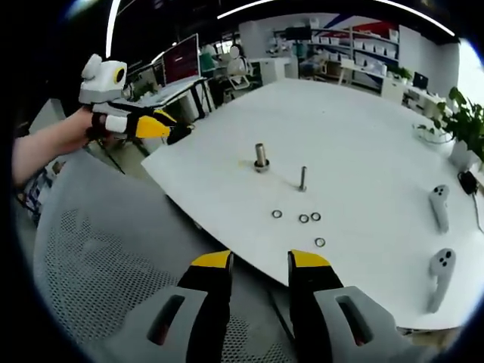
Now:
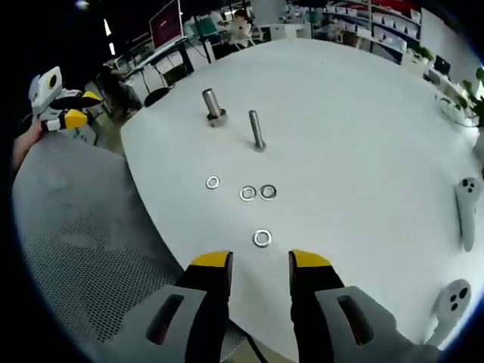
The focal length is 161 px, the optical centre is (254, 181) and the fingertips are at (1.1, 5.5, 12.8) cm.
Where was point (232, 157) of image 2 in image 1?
[284, 196]
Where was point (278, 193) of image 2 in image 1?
[322, 217]
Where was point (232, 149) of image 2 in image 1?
[281, 190]
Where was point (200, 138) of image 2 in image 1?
[250, 181]
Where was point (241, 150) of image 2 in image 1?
[288, 191]
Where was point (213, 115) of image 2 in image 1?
[259, 164]
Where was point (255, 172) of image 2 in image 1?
[304, 205]
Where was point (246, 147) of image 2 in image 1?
[292, 189]
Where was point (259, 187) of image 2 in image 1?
[309, 214]
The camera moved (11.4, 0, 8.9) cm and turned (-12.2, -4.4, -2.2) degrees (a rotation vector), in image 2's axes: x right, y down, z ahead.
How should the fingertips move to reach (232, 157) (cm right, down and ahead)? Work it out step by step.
Same point in image 1: (284, 196)
Lens distortion: small
With the camera's turn undone = (284, 196) rotated by (12.2, 4.4, 2.2) degrees = (297, 163)
Disparity in x = 297 - 232 = 65 px
Pixels from centre = 297 - 254 = 43 px
Depth = (focal length * move right - pixels from centre * move ahead) / disparity = (161 * 11.4 - 43 * 8.9) / 65 = (1835.4 - 382.7) / 65 = 1452.7 / 65 = 22.3 cm
Right of the camera = (x - centre x) * depth / focal length = (232 - 254) * 22.3 / 161 = -3.0 cm
Down from the camera = (y - centre y) * depth / focal length = (157 - 181) * 22.3 / 161 = -3.3 cm
Offset = (right, down, depth) - fingertips = (-3.0, -3.3, 22.3) - (1.1, 5.5, 12.8) = (-4.1, -8.8, 9.5) cm
Between the fingers? no
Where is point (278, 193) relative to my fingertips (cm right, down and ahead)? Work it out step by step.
Same point in image 1: (322, 217)
Lens distortion: too large to triangulate
Estimated depth: about 17.5 cm
Right of the camera = (x - centre x) * depth / focal length = (278 - 254) * 17.5 / 161 = 2.6 cm
Down from the camera = (y - centre y) * depth / focal length = (193 - 181) * 17.5 / 161 = 1.3 cm
Offset = (right, down, depth) - fingertips = (2.6, 1.3, 17.5) - (1.1, 5.5, 12.8) = (1.5, -4.2, 4.7) cm
Between the fingers? no
